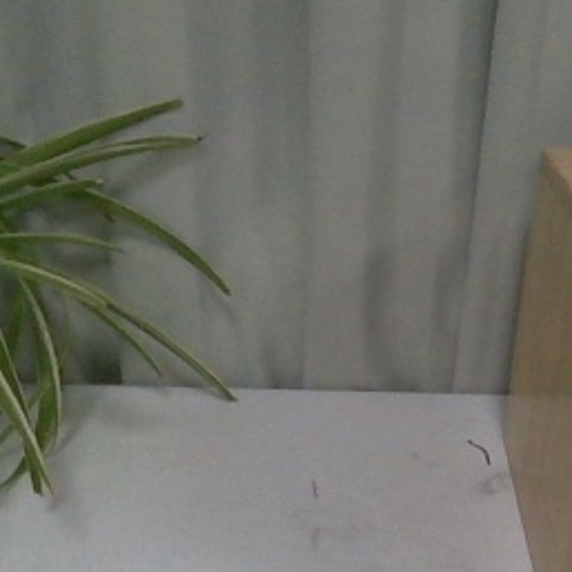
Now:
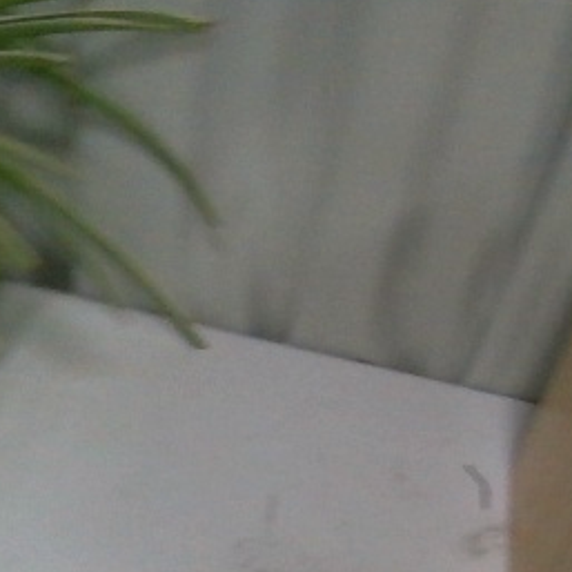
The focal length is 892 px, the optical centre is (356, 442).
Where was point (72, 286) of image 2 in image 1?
[120, 379]
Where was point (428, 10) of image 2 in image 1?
[354, 90]
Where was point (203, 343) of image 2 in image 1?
[234, 397]
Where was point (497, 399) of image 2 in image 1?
[482, 396]
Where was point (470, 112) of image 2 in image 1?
[402, 158]
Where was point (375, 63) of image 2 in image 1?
[324, 138]
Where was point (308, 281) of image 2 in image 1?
[309, 327]
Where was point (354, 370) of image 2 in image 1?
[361, 396]
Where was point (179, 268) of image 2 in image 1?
[205, 340]
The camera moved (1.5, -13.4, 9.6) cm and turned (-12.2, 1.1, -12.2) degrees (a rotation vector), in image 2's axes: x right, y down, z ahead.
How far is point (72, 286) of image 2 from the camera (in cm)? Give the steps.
Same point in image 1: (120, 379)
Lens distortion: small
Corrected for the turn = (120, 379) rotated by (12.2, -1.1, 12.2) degrees = (131, 129)
Parallax in y = 129 - 286 = -157 px
Pixels from centre = 129 - 442 = -313 px
Depth = (focal length * move down - pixels from centre * move ahead) / parallax = (892 * (-13.4) - (-313) * 9.6) / (-157) = (-11952.8 - (-3004.8)) / (-157) = -8948 / (-157) = 57.0 cm
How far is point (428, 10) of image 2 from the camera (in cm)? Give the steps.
Same point in image 1: (354, 90)
Lens distortion: small
Corrected for the turn = (354, 90) rotated by (12.2, -1.1, 12.2) degrees = (441, -145)
Parallax in y = -145 - 10 = -155 px
Pixels from centre = -145 - 442 = -587 px
Depth = (focal length * move down - pixels from centre * move ahead) / parallax = (892 * (-13.4) - (-587) * 9.6) / (-155) = (-11952.8 - (-5635.2)) / (-155) = -6317.6 / (-155) = 40.8 cm
